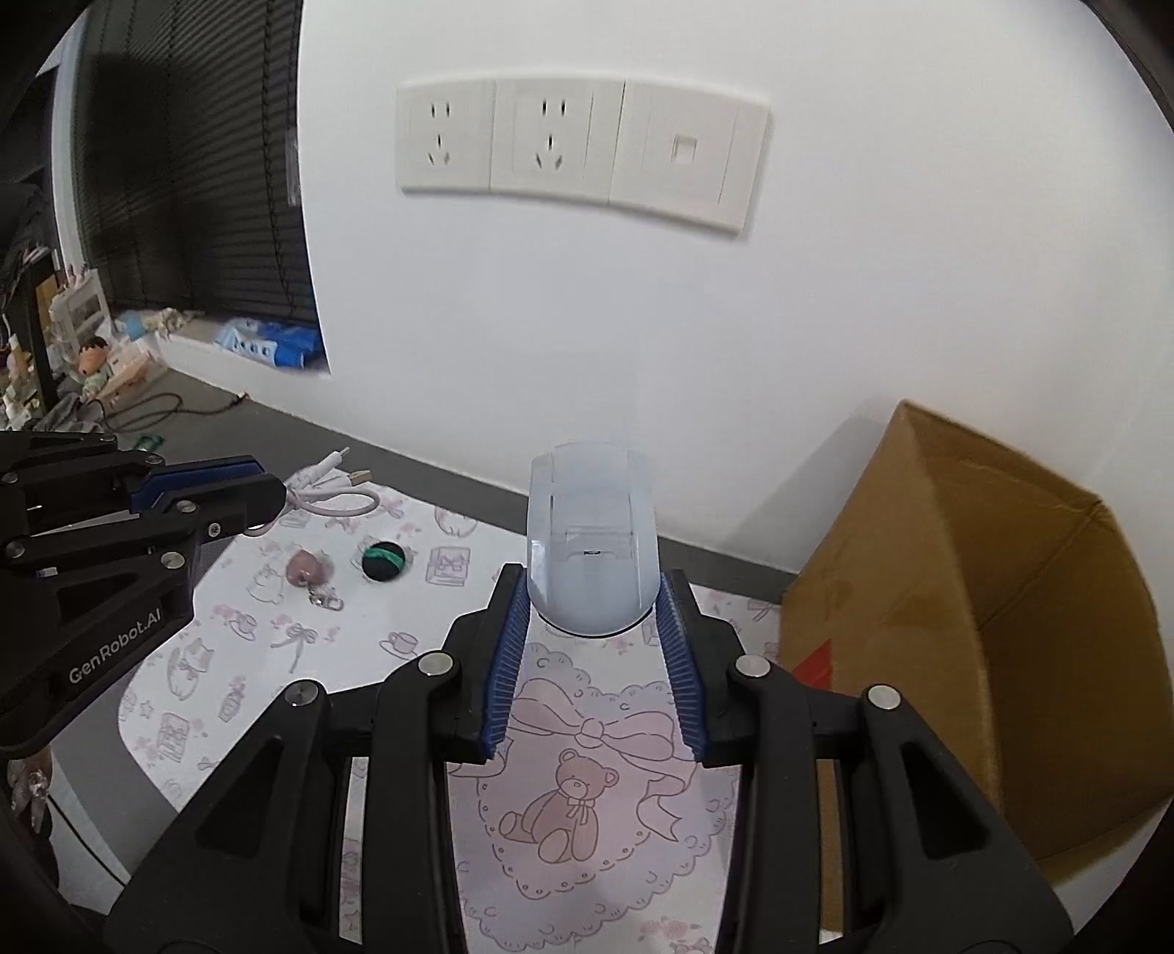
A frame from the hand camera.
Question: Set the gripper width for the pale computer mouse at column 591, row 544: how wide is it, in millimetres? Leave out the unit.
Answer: 36

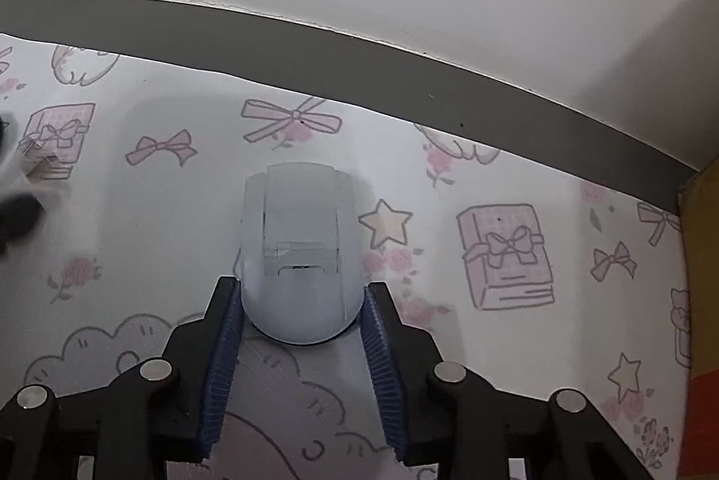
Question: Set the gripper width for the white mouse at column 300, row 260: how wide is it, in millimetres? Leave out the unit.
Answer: 38

